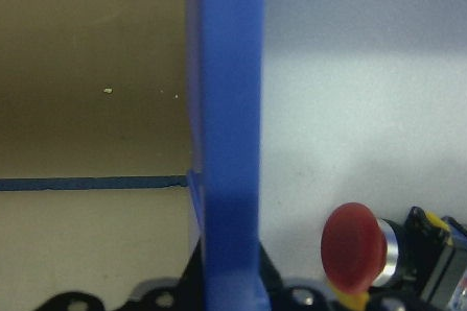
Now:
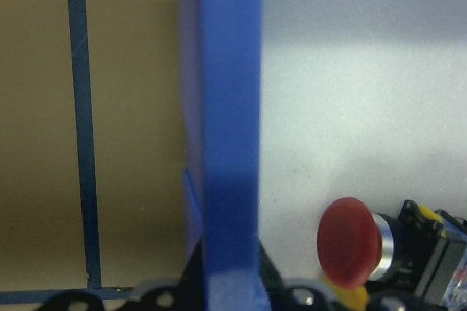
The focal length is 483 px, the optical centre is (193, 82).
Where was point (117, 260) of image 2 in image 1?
out of view
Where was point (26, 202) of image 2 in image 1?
out of view
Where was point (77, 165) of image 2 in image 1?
out of view
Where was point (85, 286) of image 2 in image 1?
on the gripper
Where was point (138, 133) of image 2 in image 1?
out of view
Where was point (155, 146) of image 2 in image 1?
out of view
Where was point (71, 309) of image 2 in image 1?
on the gripper
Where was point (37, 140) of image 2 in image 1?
out of view
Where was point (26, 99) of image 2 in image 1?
out of view
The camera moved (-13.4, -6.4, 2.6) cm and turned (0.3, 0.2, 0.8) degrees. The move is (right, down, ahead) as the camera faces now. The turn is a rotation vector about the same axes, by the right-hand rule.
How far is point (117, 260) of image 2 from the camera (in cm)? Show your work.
Match in image 1: out of view, so can't triangulate
Depth ~ 33.1 cm
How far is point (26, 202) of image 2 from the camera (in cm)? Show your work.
Match in image 1: out of view, so can't triangulate
Depth ~ 31.5 cm
